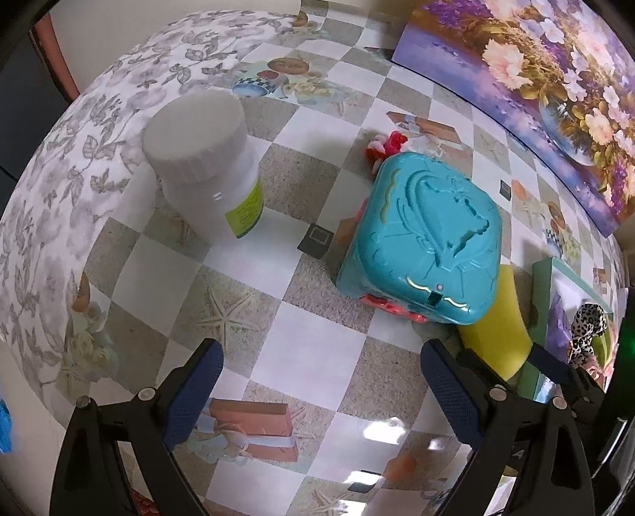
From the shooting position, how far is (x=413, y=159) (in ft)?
0.39

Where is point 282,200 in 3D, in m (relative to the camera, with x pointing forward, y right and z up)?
(0.196, -0.027, 0.046)

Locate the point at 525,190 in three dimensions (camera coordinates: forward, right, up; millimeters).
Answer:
(244, 276, 95)

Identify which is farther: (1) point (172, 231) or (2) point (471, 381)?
(1) point (172, 231)

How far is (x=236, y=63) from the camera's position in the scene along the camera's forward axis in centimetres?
24.3

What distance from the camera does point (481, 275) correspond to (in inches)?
4.14

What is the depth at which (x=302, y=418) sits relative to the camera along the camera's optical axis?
0.502 feet

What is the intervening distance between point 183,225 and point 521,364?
310 mm

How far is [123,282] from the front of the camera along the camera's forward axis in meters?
0.16

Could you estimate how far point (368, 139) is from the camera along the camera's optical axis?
0.736 feet

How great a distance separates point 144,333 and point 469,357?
23.4 centimetres

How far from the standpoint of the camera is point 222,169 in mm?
103

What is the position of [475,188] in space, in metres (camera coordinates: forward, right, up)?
(0.121, 0.090, 0.041)

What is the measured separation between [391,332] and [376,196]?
0.11 meters

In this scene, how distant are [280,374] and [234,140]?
5.74 inches

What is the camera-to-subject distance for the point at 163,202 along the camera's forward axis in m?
0.18

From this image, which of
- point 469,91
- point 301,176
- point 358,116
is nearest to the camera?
point 301,176

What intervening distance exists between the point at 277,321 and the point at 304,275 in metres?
0.04

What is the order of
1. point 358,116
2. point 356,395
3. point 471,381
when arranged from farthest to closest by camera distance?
point 358,116 → point 356,395 → point 471,381

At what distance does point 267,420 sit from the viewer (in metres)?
0.15

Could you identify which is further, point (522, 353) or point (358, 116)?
point (358, 116)

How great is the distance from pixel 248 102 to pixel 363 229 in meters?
0.21

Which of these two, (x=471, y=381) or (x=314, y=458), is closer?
(x=471, y=381)
